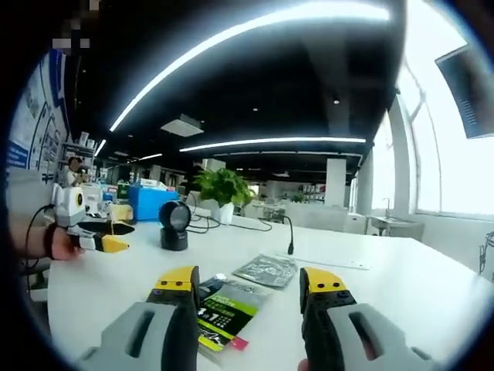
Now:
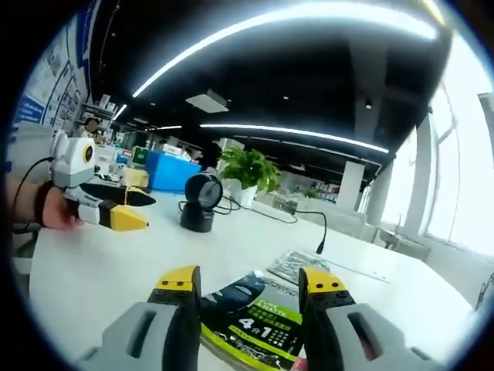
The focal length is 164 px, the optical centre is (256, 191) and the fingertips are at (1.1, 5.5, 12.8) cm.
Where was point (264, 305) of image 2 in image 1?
[218, 299]
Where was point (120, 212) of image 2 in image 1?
[109, 239]
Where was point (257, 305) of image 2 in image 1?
[212, 299]
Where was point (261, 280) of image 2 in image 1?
[221, 281]
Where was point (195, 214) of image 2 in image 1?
[172, 236]
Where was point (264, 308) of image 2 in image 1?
[217, 301]
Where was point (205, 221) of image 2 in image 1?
[180, 241]
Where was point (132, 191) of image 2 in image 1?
[116, 223]
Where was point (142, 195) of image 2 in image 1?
[124, 225]
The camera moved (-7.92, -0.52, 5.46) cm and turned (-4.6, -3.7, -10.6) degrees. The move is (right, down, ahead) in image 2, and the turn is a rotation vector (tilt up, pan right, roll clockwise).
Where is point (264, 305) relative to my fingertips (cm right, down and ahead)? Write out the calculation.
Same point in image 1: (218, 299)
Lens distortion: too large to triangulate
Estimated depth ≈ 16.1 cm
Right of the camera ≈ 0.9 cm
Down from the camera ≈ 13.6 cm
From the fingertips = (right, down, depth) − fingertips = (0.9, 13.6, 16.1) − (1.1, 5.5, 12.8) = (-0.2, 8.1, 3.3) cm
Would the fingertips close on that exact spot? no
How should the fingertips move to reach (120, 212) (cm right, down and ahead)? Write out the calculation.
Same point in image 1: (109, 239)
Lens distortion: too large to triangulate
Estimated depth ≈ 14.0 cm
Right of the camera ≈ -15.7 cm
Down from the camera ≈ 2.4 cm
From the fingertips = (right, down, depth) − fingertips = (-15.7, 2.4, 14.0) − (1.1, 5.5, 12.8) = (-16.8, -3.1, 1.2) cm
Would the fingertips close on that exact spot? no
